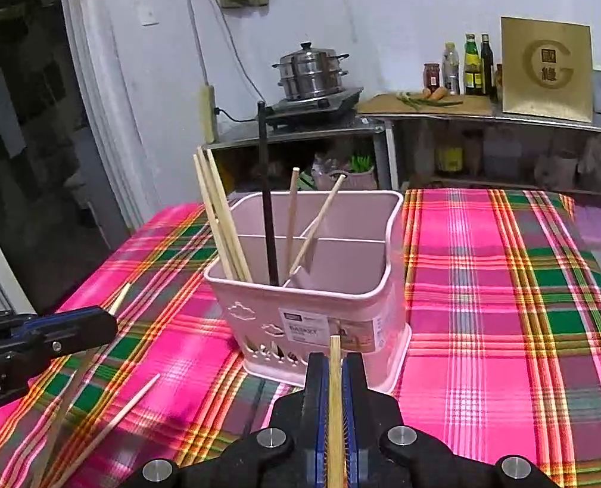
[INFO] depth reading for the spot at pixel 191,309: 43.8 cm
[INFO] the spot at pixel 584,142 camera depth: 108.5 cm
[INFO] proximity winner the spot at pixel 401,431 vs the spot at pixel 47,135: the spot at pixel 401,431
